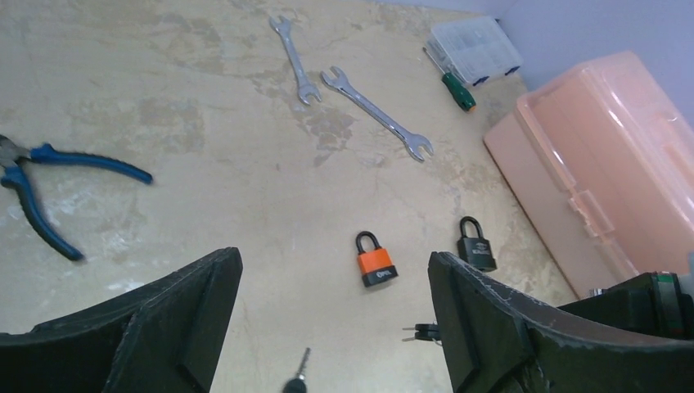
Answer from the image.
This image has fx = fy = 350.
Input: Which side, left or right, should the arm veer to deliberately nudge the black padlock at pixel (475, 246)?
A: right B: left
Output: A
Input: Does a leftward nudge carry the black padlock at pixel (475, 246) away from the centre or toward the centre of the image?
A: toward the centre B: away from the centre
Output: A
Input: Which direction, left or right, do you sweep the orange padlock at pixel (376, 260) to get it farther from the gripper, as the camera sees it?
A: left B: right
Output: B
